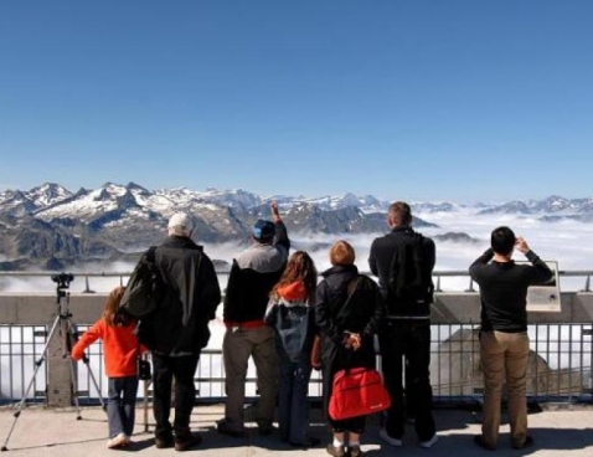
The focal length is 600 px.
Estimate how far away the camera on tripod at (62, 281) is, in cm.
685.5
